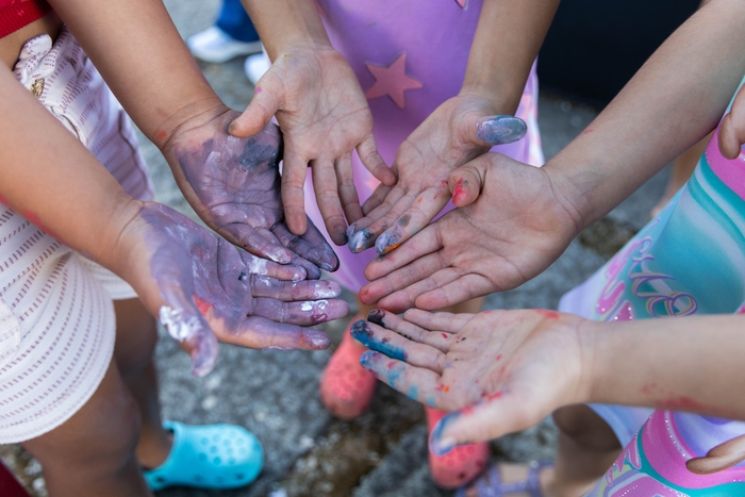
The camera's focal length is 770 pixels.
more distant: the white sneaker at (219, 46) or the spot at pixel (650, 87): the white sneaker at (219, 46)
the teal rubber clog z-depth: 915 millimetres
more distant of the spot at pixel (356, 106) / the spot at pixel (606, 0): the spot at pixel (606, 0)
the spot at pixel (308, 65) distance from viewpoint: 788 millimetres
